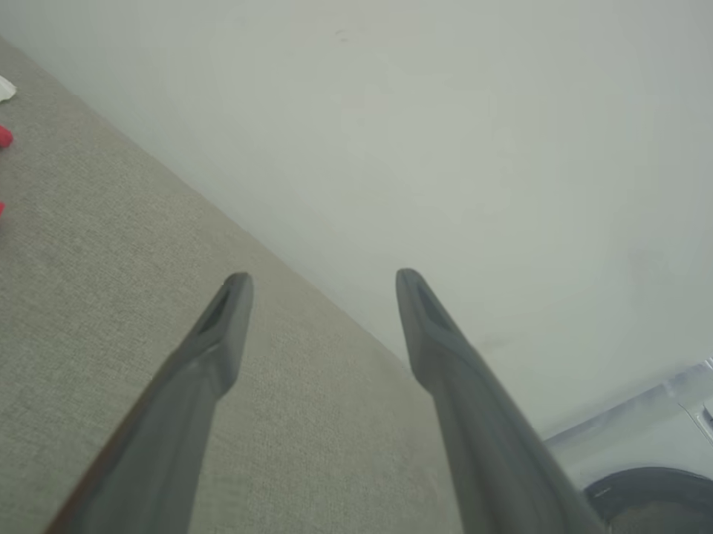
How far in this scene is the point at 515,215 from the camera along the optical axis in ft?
2.373

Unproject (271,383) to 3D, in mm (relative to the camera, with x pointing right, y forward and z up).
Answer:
(-72, 308, -99)

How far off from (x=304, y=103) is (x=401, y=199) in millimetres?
236

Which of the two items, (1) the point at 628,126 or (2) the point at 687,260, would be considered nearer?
(1) the point at 628,126

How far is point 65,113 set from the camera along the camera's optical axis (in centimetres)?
32.0

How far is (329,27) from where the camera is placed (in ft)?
1.657

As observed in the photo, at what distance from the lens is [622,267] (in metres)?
0.843

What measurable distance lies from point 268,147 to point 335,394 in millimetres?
403

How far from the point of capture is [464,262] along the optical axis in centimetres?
76.2

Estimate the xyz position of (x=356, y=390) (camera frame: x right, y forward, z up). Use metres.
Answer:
(0.000, 0.417, -0.139)

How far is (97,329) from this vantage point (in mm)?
214

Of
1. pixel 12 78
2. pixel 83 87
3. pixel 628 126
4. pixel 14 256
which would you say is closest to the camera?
pixel 14 256

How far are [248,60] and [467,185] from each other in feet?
1.382

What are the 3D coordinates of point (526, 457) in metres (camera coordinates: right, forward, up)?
(0.027, 0.058, -0.030)

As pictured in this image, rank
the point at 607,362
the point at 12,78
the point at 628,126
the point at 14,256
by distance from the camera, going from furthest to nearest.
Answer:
1. the point at 607,362
2. the point at 628,126
3. the point at 12,78
4. the point at 14,256

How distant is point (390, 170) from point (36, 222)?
508 millimetres

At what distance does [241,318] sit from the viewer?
0.091m

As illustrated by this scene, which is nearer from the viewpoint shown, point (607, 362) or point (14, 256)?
point (14, 256)

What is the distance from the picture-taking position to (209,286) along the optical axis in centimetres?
32.2

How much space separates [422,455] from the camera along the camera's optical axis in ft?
1.463

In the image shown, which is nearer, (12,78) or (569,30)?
(12,78)

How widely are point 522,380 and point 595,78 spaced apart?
0.741 metres

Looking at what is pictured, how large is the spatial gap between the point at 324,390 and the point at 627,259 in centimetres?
80.4
